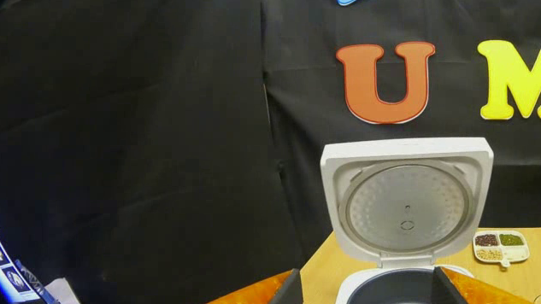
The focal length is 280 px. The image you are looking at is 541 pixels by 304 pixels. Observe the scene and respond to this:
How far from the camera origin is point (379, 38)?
74.6 cm

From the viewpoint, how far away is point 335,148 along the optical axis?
0.337 metres

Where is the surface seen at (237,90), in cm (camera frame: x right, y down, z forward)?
(-11.9, -22.3, 87.6)

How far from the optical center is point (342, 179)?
342mm

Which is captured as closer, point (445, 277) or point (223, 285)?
point (445, 277)

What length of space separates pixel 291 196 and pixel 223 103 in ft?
1.537

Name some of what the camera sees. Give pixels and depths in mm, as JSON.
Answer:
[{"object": "open cooker", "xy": [399, 271], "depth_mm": 359}]

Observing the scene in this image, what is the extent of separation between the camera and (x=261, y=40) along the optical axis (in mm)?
928

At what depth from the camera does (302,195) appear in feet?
3.319

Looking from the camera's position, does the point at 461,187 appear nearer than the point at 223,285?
Yes

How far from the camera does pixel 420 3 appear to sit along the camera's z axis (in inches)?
25.38

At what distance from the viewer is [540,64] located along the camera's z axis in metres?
0.465

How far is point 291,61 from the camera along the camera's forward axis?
90.4cm

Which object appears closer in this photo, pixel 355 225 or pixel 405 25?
pixel 355 225

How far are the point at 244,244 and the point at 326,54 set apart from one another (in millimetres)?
776

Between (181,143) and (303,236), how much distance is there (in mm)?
635

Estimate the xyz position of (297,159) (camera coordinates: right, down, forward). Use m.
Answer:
(0.098, 0.030, 0.981)

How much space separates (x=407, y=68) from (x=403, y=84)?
0.057 meters
